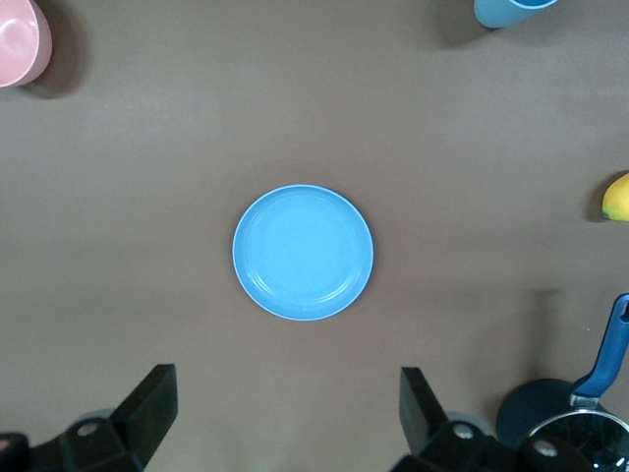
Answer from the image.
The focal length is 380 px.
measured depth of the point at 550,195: 53.0 cm
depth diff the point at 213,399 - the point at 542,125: 11.4 cm
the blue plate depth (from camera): 55.6 cm
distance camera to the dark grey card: Not in this picture
